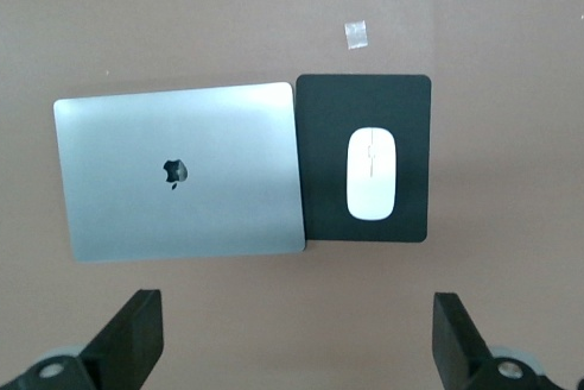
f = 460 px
[request] Say the move that gets the fingers lined up with the white mouse.
[reply] right: 2.5 inches, up: 0.4 inches
[request] Say the move that gets the fingers lined up with the small white scrap at pixel <354, 29>.
[reply] right: 1.6 inches, up: 5.8 inches
[request] What distance is the small white scrap at pixel <354, 29> from the camera at?
[reply] 21.6 inches
[request] How far does the hand have to reach forward to get level with the white mouse?
[reply] 15.5 inches
